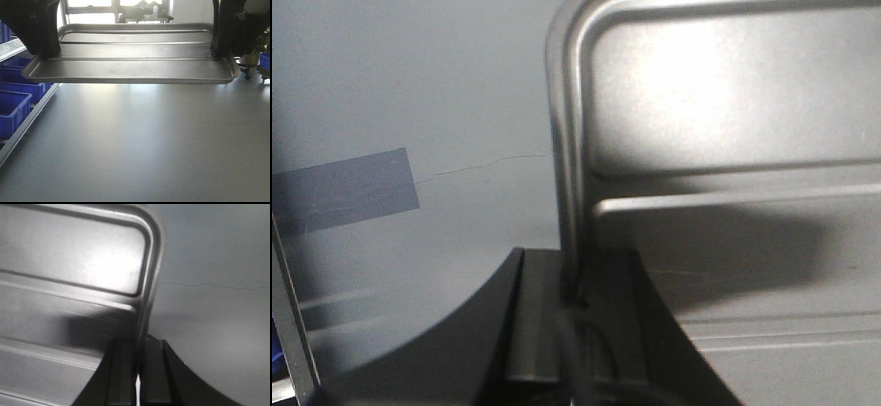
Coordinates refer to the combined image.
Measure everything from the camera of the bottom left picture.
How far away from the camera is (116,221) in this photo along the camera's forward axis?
11.0cm

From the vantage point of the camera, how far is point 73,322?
12.9cm

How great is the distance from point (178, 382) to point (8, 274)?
0.364 ft

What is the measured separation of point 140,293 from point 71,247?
0.046 m

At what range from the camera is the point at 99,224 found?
0.370 feet

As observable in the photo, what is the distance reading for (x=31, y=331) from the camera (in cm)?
13.4

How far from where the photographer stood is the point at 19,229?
117 millimetres

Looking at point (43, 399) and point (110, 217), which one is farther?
point (43, 399)

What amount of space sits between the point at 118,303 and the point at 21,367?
0.087 metres

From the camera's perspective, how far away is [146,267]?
4.54 inches

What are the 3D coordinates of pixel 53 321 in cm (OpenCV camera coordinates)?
(-5.0, 1.5, 13.0)

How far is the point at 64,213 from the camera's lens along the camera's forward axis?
112mm

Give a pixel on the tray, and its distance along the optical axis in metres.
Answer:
[76, 267], 0.119 metres

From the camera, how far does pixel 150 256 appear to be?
11.3 cm

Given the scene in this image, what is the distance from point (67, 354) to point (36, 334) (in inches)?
0.93

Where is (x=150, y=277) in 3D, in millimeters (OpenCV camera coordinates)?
(9, -11, 115)
